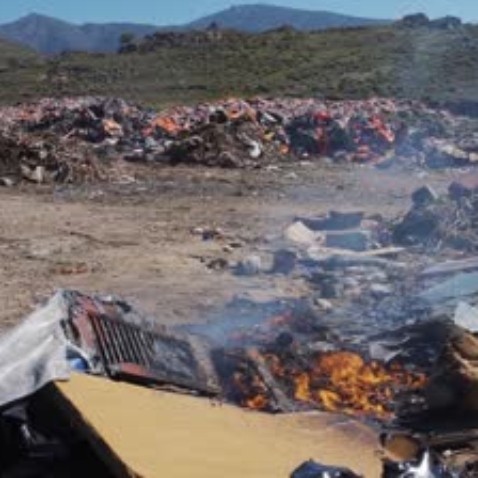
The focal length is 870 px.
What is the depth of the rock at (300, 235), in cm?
874.2
